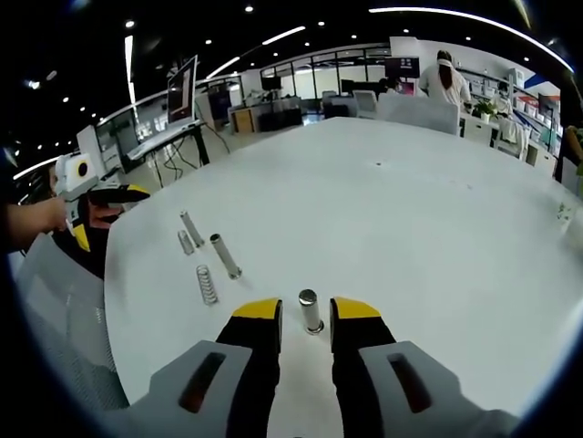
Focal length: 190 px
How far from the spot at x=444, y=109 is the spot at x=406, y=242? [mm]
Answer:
Approximately 939 mm.
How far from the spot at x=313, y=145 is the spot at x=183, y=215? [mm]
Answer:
Approximately 462 mm.
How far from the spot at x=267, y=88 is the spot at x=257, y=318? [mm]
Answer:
Approximately 5179 mm.
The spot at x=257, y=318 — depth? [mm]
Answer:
Approximately 82 mm.
